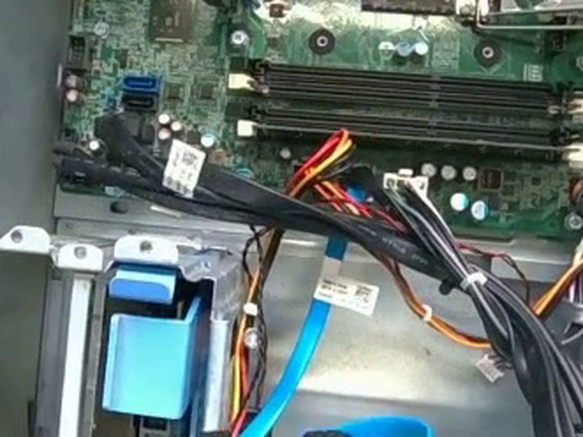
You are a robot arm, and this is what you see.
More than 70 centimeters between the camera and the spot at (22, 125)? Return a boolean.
false

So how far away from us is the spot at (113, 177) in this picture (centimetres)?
I'd estimate 27.1 centimeters.

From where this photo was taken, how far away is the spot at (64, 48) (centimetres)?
Approximately 31.8 centimeters.

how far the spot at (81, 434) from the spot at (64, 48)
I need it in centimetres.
My estimate is 19.4 centimeters.

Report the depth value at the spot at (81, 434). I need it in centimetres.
About 19.2 centimeters from the camera.

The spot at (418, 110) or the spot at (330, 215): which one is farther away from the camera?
The spot at (418, 110) is farther.

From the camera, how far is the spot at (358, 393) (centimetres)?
Close to 34.2 centimeters.

